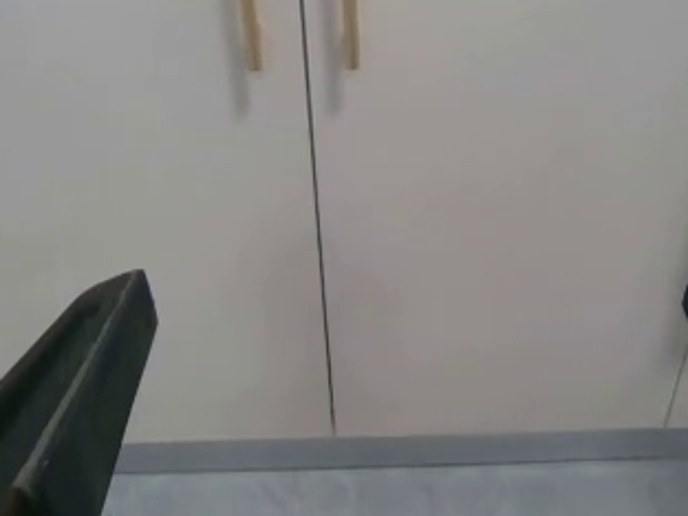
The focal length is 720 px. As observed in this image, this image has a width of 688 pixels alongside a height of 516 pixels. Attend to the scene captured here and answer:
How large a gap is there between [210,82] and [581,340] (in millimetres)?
479

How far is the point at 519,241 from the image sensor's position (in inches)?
29.09

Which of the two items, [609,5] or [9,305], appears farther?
[9,305]

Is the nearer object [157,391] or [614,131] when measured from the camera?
[614,131]

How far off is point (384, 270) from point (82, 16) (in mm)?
361

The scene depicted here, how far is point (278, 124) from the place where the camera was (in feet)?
2.22

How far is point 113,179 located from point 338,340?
290mm

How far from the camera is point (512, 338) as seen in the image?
2.645 feet

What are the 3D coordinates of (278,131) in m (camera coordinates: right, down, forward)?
(-0.058, -0.115, 0.682)

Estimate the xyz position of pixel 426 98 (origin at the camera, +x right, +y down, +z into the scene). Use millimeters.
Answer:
(75, -142, 662)

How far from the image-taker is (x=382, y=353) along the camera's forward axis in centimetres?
82.3

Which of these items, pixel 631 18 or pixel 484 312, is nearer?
pixel 631 18

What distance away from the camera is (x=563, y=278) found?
2.495ft

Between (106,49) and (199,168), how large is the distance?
0.13 meters

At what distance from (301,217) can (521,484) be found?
1.656 feet

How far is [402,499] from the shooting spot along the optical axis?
0.95 m

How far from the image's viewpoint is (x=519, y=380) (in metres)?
0.84

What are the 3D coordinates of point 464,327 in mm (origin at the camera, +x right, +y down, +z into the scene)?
(134, 78, 798)

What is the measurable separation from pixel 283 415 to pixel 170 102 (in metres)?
0.40

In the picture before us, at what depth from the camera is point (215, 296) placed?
2.566ft

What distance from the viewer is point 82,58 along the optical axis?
25.62 inches
